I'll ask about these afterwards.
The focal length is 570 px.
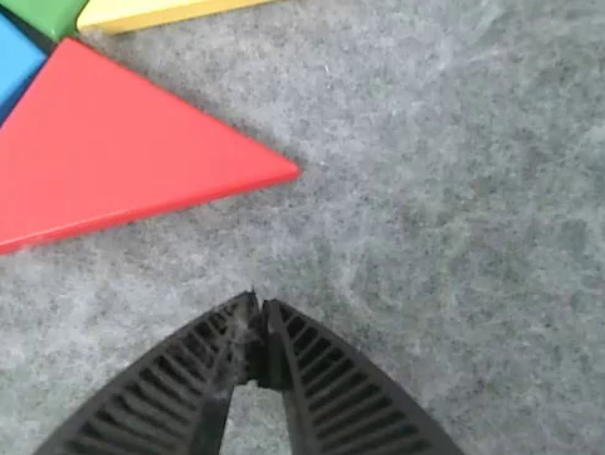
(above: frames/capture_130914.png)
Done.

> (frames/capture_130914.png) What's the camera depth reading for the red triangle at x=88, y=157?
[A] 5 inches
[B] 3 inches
[A] 5 inches
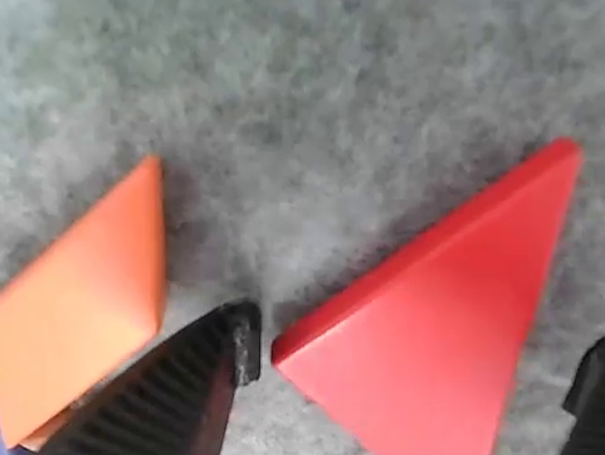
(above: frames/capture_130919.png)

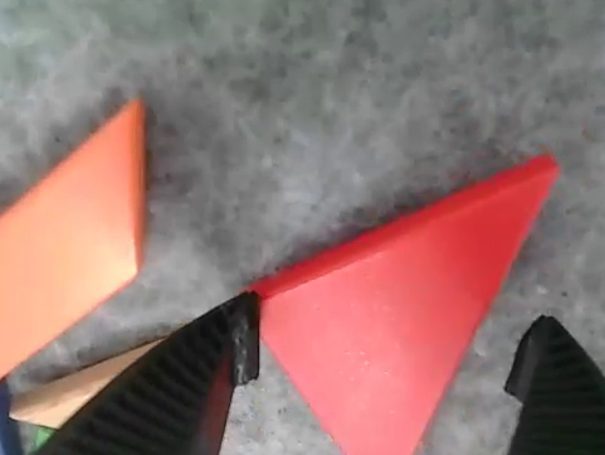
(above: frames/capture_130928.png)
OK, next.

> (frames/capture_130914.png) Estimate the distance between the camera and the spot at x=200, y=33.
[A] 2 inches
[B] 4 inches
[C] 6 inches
[C] 6 inches
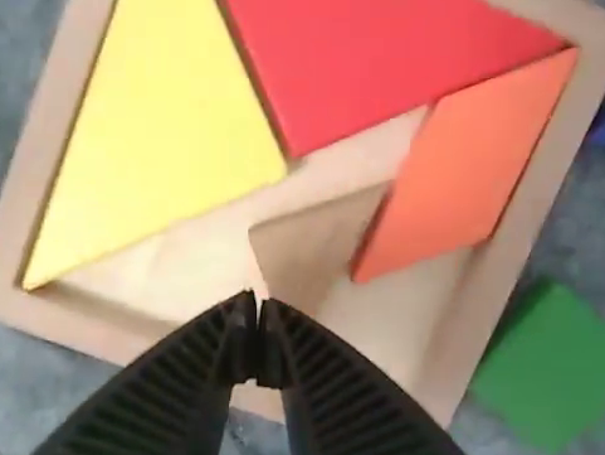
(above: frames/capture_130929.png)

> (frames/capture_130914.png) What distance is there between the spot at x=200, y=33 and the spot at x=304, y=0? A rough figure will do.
1 inch
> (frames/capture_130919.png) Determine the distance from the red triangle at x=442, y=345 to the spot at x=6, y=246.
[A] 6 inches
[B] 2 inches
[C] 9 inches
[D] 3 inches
[D] 3 inches
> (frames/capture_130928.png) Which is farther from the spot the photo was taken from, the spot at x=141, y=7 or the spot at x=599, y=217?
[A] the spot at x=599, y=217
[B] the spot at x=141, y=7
[A] the spot at x=599, y=217
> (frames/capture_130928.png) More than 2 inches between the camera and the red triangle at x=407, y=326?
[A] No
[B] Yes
[B] Yes
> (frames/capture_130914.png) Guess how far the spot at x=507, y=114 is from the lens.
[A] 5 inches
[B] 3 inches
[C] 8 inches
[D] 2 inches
[A] 5 inches
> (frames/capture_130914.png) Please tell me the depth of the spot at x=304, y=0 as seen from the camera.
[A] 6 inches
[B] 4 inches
[A] 6 inches
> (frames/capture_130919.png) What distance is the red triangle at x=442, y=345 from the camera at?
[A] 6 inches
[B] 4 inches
[B] 4 inches
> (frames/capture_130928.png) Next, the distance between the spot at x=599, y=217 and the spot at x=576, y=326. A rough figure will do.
1 inch
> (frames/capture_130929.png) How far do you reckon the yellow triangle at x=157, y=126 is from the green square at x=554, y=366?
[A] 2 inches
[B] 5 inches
[B] 5 inches
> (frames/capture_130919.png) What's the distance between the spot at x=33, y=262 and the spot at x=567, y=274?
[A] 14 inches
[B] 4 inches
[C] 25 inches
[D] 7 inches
[B] 4 inches
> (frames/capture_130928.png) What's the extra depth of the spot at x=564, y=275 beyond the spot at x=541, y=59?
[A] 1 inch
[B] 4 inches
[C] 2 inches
[A] 1 inch
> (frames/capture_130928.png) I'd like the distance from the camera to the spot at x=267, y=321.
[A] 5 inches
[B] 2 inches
[A] 5 inches
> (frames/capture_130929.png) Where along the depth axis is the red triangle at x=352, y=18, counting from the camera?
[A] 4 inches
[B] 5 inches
[B] 5 inches
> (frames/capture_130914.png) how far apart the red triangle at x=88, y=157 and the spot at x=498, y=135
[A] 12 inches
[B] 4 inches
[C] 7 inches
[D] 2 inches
[B] 4 inches
